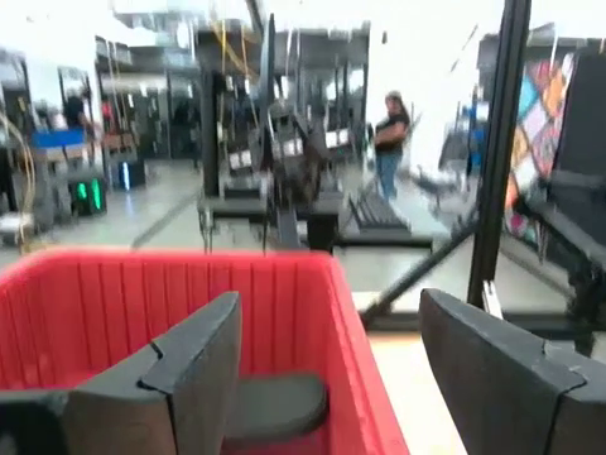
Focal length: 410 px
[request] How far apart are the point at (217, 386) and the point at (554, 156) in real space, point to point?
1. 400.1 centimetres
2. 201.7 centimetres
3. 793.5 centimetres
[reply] 1. 400.1 centimetres
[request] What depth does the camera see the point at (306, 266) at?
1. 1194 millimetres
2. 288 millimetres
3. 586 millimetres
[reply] 3. 586 millimetres
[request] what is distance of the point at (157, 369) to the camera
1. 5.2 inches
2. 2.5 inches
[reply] 2. 2.5 inches
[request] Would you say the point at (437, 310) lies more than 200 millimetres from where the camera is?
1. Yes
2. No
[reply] 2. No
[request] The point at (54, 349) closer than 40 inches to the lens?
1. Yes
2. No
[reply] 1. Yes
